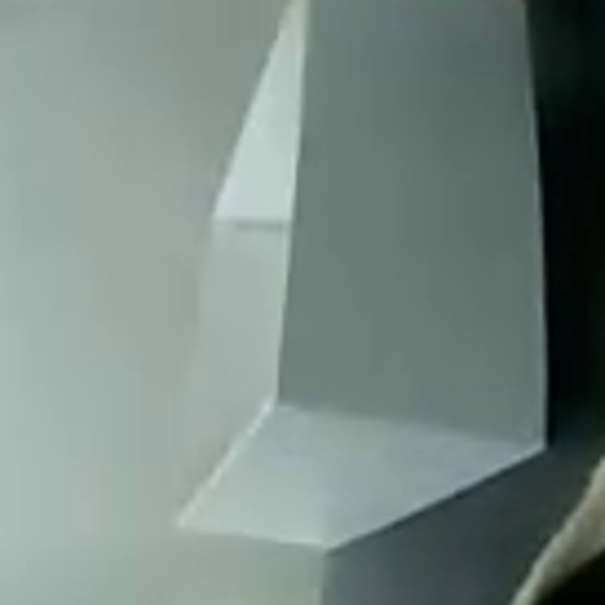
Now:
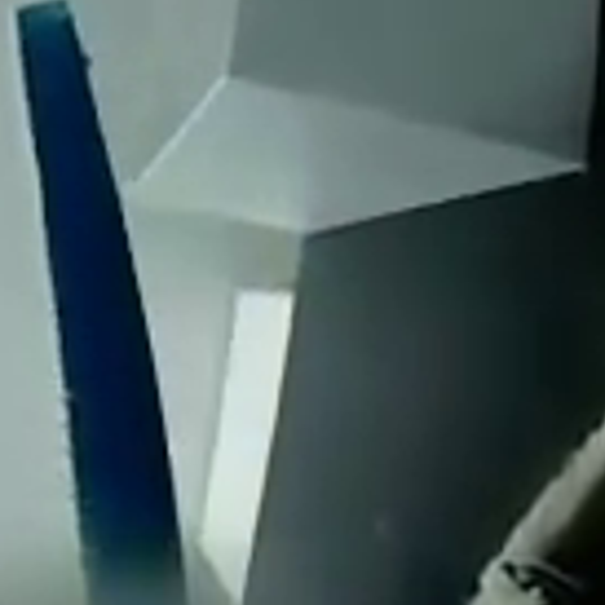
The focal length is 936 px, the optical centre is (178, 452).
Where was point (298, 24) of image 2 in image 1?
[323, 354]
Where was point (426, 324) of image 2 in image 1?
[434, 602]
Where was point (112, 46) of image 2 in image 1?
[145, 399]
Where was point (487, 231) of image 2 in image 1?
[478, 517]
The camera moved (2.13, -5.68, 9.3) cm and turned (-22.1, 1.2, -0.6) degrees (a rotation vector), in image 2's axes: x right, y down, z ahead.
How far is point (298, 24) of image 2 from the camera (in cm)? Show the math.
In image 1: (323, 354)
Lens distortion: too large to triangulate
Depth by eye ~ 28.6 cm
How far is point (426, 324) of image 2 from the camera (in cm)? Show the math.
In image 1: (434, 602)
Lens distortion: too large to triangulate
Depth by eye ~ 45.0 cm
